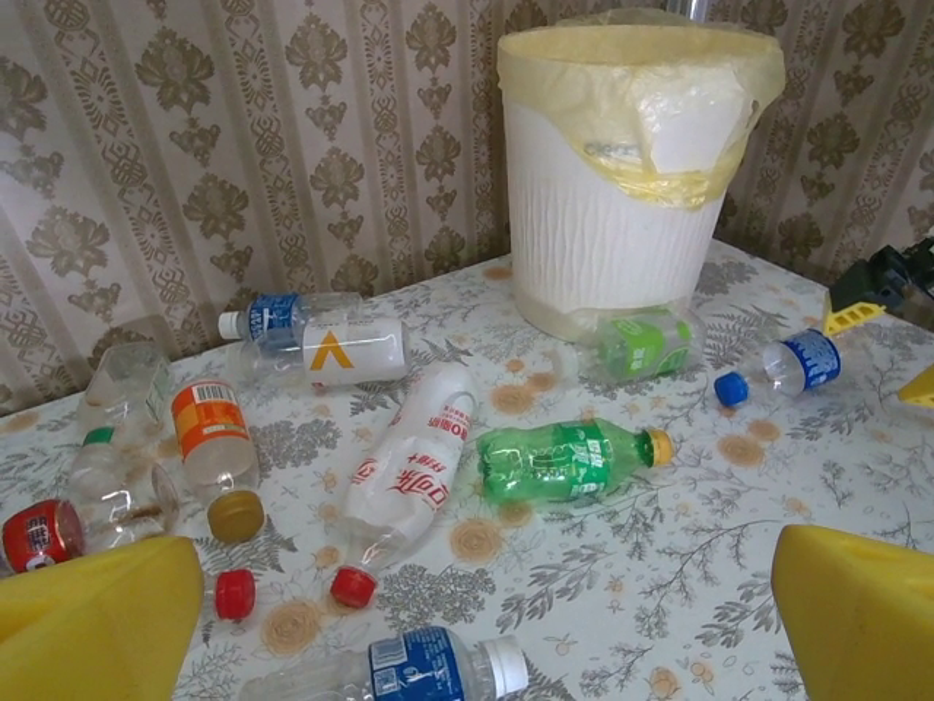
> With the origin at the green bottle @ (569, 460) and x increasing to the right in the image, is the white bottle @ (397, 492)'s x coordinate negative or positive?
negative
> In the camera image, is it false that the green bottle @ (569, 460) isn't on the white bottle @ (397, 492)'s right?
yes
